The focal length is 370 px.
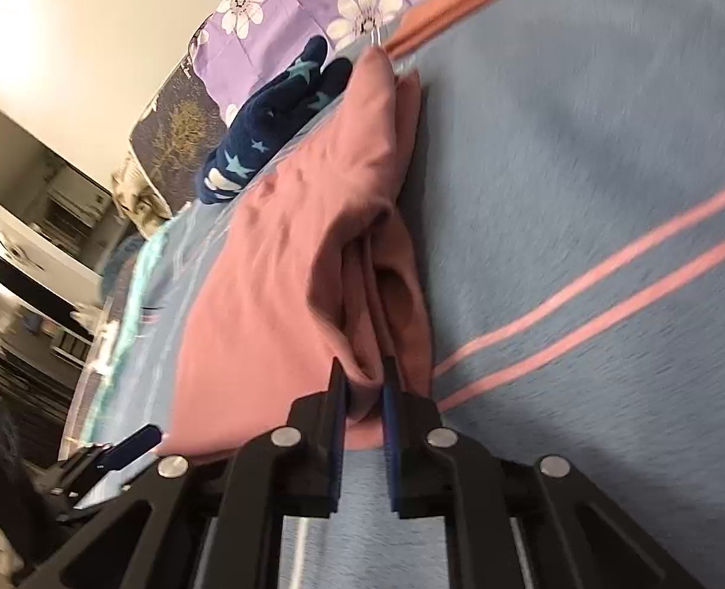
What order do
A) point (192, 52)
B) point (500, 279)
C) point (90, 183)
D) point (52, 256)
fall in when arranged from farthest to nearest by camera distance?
point (90, 183)
point (52, 256)
point (192, 52)
point (500, 279)

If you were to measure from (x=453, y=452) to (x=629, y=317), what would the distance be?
5.6cm

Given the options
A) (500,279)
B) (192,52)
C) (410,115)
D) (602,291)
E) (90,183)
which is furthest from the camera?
(90,183)

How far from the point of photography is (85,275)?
98.23 inches

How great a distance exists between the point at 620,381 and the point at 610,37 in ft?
0.478

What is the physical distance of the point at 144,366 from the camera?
47.3cm

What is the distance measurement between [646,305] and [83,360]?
4833 mm

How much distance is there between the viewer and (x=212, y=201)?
69.0 centimetres

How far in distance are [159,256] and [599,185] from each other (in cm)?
95.7

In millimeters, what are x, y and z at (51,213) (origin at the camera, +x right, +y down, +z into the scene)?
(-3499, -831, 2914)

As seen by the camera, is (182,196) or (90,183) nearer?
(182,196)

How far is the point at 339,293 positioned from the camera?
131 millimetres

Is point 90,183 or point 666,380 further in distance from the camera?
point 90,183

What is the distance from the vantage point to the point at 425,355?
0.123 metres

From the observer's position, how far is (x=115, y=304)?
0.967 metres

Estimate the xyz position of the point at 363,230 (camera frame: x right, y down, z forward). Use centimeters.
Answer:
(0.0, -2.6, 14.6)

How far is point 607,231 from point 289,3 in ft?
3.650

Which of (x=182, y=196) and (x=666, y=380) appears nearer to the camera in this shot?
(x=666, y=380)

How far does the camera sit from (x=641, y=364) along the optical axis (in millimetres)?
69

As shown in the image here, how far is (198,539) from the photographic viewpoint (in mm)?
58

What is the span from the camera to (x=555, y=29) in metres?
0.137

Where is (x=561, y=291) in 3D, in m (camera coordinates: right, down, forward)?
(0.058, 0.000, 0.095)

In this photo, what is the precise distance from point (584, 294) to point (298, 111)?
1.475 ft
